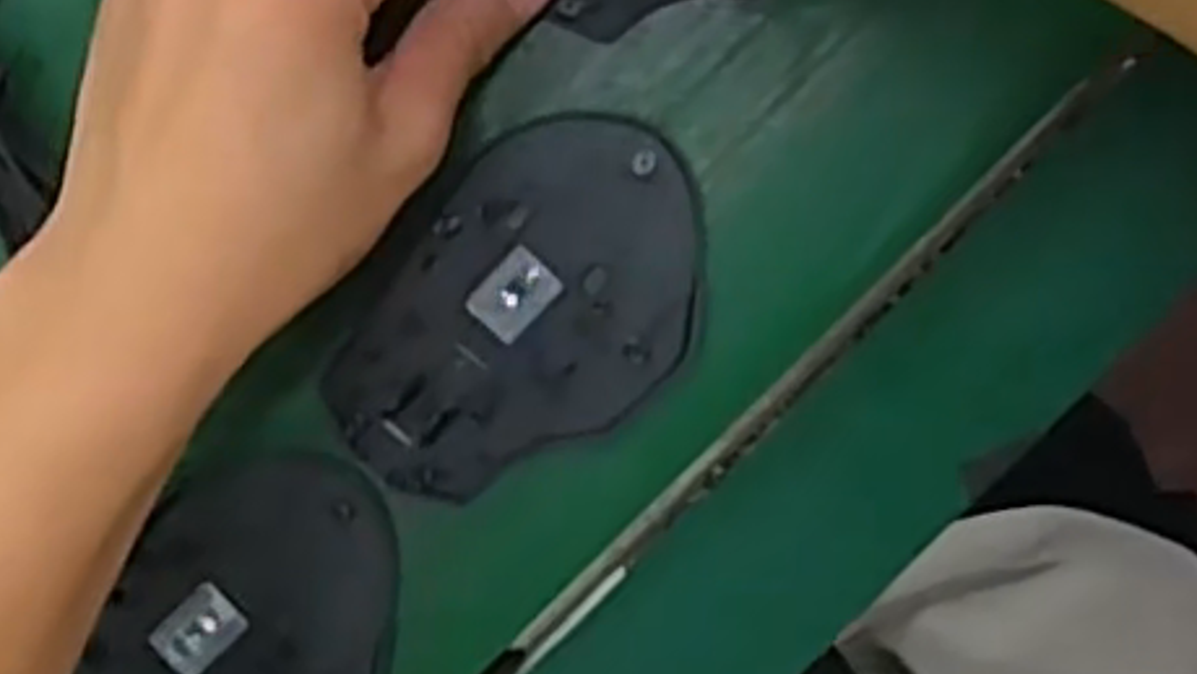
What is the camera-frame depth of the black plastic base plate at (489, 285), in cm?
38.5
